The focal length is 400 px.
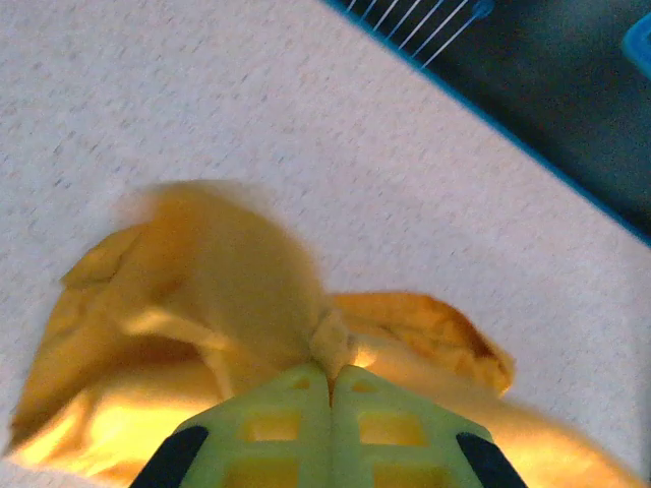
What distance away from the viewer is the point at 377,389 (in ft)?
0.253

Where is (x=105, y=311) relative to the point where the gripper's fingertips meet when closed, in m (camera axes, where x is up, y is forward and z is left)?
(-0.012, 0.173, 0.150)

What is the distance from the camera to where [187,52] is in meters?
0.353

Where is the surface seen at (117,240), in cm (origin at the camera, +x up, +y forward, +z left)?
(0.2, 29.4, 15.6)

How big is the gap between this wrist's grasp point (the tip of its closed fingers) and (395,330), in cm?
29.1

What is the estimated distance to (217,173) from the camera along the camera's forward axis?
1.123 ft

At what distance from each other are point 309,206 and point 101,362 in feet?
0.681

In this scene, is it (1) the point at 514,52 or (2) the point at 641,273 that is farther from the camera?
(2) the point at 641,273

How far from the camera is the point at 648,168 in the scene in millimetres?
490

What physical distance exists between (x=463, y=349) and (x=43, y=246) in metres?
0.372

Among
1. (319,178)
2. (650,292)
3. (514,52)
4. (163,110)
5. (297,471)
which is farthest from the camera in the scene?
(650,292)

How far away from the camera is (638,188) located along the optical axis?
52.4 cm

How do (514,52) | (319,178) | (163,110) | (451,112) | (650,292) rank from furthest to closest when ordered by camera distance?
(650,292), (451,112), (514,52), (319,178), (163,110)

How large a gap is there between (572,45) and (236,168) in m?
0.355

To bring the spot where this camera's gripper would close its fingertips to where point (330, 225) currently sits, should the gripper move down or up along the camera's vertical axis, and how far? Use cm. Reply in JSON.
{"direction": "up", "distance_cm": 5.2}

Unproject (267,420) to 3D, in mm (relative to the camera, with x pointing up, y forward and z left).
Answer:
(-32, 71, 11)

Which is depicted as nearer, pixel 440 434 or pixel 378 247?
pixel 440 434

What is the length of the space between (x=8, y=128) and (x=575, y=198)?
620 millimetres

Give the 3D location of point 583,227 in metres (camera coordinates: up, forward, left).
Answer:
(0.022, 0.526, -0.346)

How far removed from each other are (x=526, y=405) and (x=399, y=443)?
1.429 ft

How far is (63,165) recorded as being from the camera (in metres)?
0.297

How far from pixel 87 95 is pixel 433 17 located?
0.346 metres

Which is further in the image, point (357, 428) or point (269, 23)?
point (269, 23)

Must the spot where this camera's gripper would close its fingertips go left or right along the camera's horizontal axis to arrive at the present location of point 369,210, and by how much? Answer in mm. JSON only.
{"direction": "right", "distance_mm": 43}

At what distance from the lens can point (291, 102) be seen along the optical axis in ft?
1.262

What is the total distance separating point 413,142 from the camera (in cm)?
43.6

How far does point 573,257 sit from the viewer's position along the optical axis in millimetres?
505
